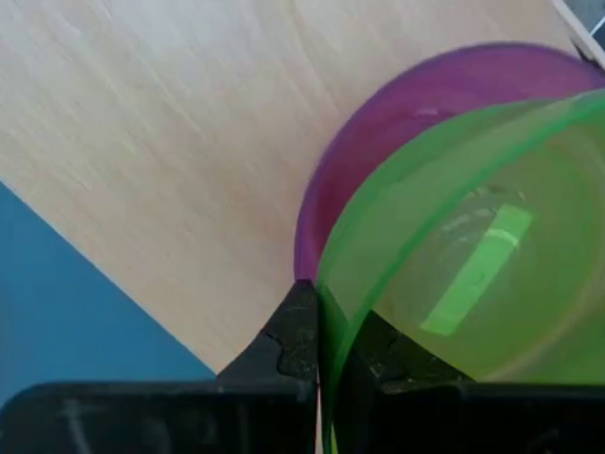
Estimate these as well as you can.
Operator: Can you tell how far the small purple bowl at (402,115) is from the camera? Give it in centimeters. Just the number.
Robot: 16.4
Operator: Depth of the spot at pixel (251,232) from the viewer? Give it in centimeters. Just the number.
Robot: 17.0
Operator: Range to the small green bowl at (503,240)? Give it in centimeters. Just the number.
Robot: 13.6
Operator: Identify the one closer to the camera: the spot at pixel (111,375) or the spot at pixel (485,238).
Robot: spot at pixel (485,238)
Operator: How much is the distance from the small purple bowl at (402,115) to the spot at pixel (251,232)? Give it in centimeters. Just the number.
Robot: 7.7
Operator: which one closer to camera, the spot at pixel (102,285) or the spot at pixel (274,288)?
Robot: spot at pixel (274,288)
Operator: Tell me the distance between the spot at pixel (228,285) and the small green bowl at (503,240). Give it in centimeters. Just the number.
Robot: 10.6
